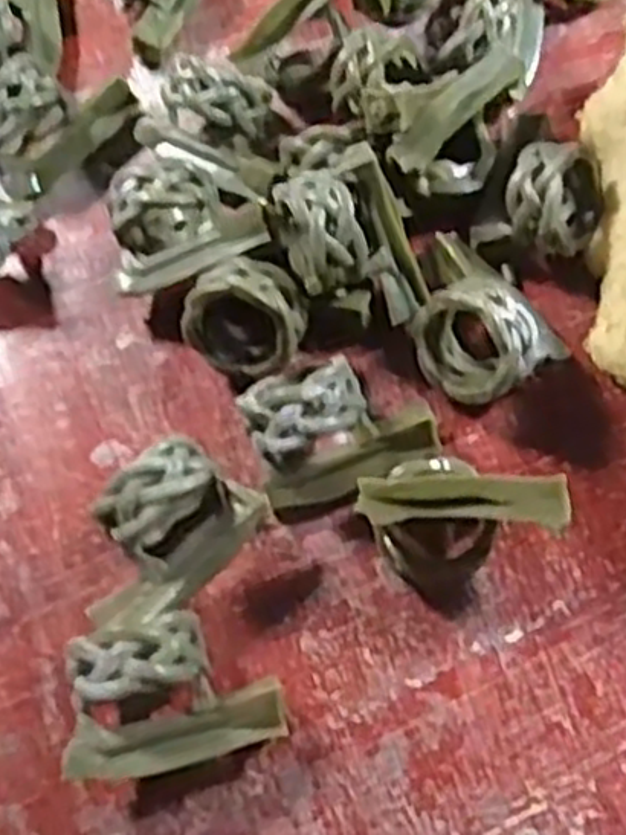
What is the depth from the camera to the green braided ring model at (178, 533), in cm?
19.4
